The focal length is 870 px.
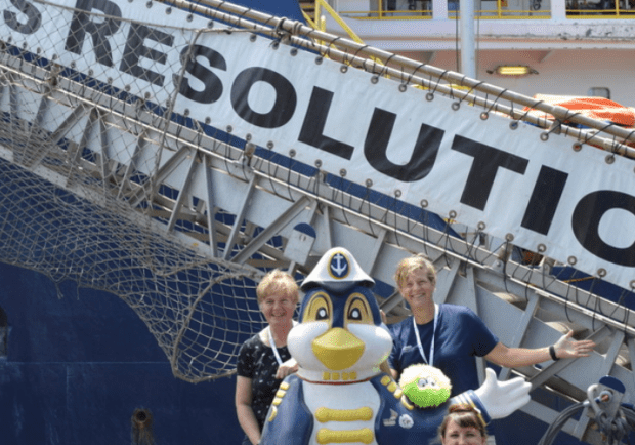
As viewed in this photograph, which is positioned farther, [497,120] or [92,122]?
[92,122]

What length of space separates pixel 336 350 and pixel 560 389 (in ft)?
7.76

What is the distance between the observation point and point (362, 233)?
17.1ft

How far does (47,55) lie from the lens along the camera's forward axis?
19.8ft

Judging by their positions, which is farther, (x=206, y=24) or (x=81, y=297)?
(x=81, y=297)

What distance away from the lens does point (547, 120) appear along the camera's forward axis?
16.4 ft

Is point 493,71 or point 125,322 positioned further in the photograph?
point 493,71

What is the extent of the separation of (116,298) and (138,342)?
0.47 m

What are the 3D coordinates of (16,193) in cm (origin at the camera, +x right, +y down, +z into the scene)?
(-279, -27, 799)

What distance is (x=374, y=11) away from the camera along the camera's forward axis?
51.4 ft

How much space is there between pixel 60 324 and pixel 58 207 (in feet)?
3.83

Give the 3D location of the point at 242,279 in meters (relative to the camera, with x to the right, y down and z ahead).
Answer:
(-0.63, 0.48, 7.25)

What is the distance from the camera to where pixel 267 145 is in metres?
5.38

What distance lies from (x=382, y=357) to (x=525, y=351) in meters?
1.07

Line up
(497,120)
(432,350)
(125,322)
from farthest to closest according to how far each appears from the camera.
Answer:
1. (125,322)
2. (497,120)
3. (432,350)

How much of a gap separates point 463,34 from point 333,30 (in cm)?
256

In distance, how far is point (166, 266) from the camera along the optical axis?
650cm

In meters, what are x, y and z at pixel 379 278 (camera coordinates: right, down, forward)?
(0.37, 0.34, 5.23)

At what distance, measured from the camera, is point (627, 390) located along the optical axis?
4.61m

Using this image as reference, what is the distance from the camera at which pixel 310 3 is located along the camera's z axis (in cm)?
1540

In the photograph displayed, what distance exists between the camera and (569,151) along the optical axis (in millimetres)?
4761

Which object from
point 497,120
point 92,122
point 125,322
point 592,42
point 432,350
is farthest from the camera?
point 592,42

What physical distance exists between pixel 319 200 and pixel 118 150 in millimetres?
1558
